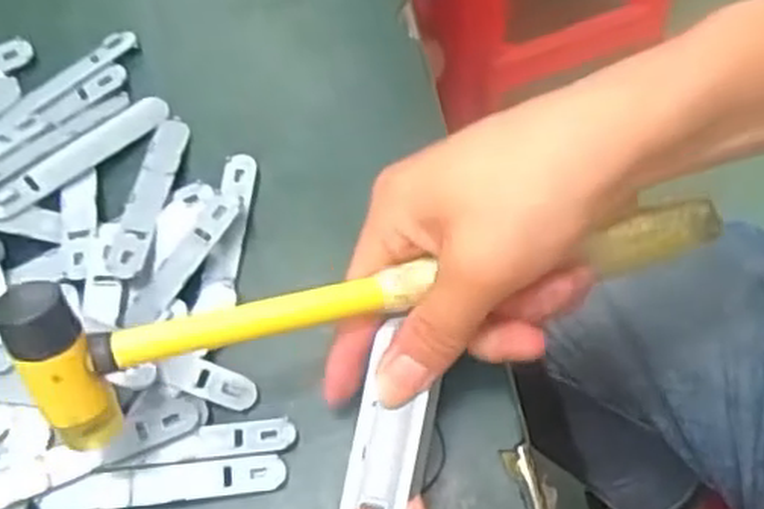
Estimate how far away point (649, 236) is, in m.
0.295
